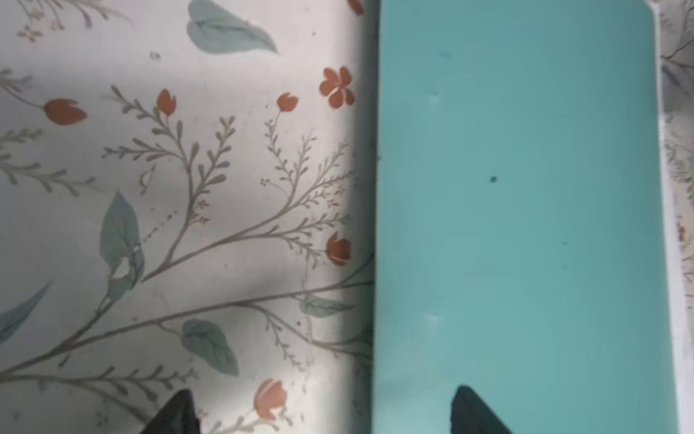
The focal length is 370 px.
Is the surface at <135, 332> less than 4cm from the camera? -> Nope.
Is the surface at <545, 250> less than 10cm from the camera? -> Nope.
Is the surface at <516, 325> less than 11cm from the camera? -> Nope.
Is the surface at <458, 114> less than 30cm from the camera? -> Yep.
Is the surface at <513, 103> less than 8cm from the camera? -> Nope.
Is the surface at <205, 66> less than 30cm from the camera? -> Yep.
